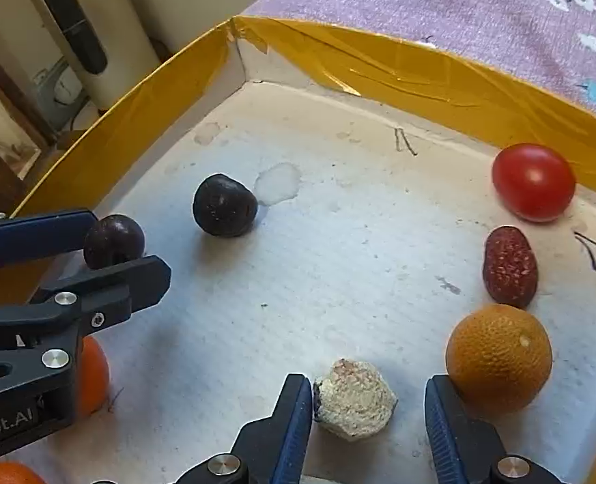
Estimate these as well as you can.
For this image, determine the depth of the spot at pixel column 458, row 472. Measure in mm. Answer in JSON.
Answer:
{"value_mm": 72}
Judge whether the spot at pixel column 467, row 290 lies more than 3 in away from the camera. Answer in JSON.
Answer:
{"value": true}
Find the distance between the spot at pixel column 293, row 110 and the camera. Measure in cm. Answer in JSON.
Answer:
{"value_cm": 20.6}
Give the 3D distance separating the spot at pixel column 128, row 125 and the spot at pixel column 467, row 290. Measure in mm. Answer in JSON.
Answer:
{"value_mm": 166}
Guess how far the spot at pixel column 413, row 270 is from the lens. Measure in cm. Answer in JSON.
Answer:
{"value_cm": 14.6}
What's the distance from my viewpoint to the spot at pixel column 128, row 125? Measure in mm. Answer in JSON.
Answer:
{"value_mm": 185}
